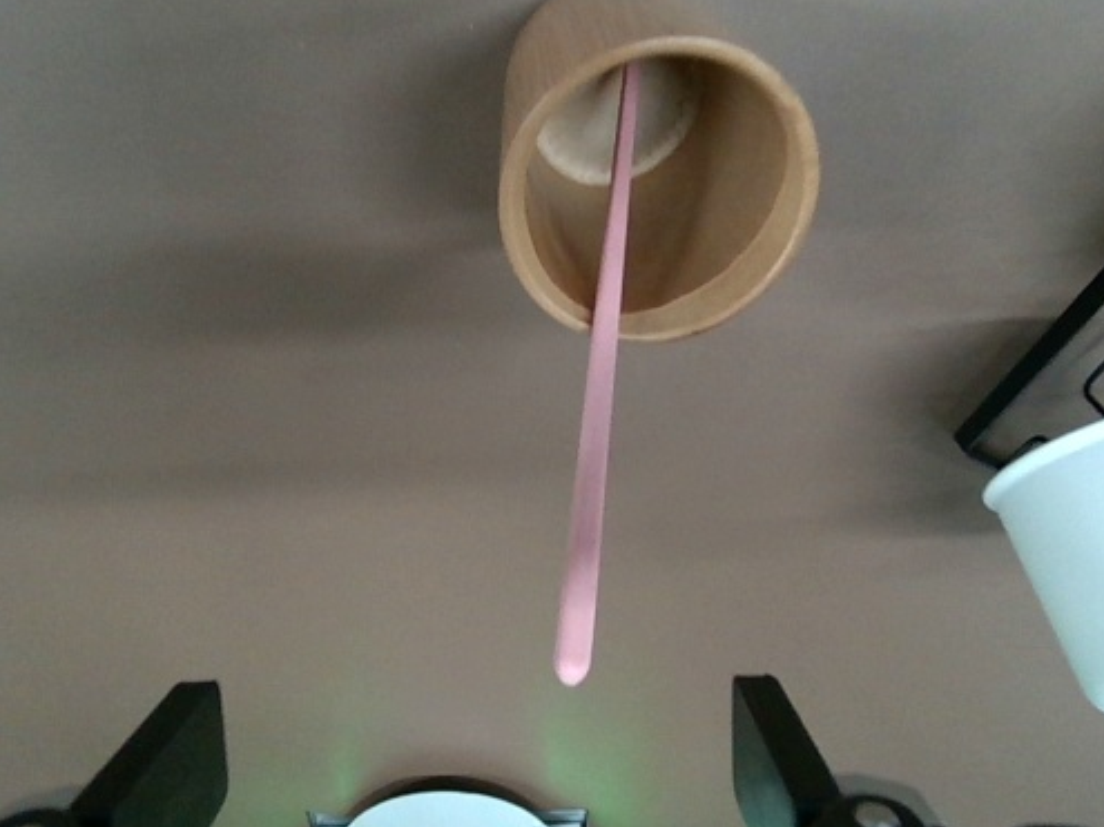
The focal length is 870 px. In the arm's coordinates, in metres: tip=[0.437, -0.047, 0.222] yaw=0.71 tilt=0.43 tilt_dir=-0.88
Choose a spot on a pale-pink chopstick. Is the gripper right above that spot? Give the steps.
Pale-pink chopstick: pixel (589, 491)
Spot straight below the gripper: (508, 236)
Error right in the picture ~ 0.024 m
Error up in the picture ~ -0.001 m
Picture right, in the arm's axes = (cos(yaw), sin(yaw)) = (cos(0.71), sin(0.71)) = (0.758, 0.652)
Picture up, in the arm's axes = (-sin(yaw), cos(yaw)) = (-0.652, 0.758)
Move = error right * picture right + error up * picture up = 0.024 * (0.758, 0.652) + (-0.001) * (-0.652, 0.758) = (0.019, 0.015) m
Goal = tip + move = (0.437, -0.047) + (0.019, 0.015) = (0.456, -0.032) m
Length of the move = sqrt(0.019**2 + 0.015**2) = 0.024 m
Lined up (within 0.02 m)? 0.024 >= 0.02, so no
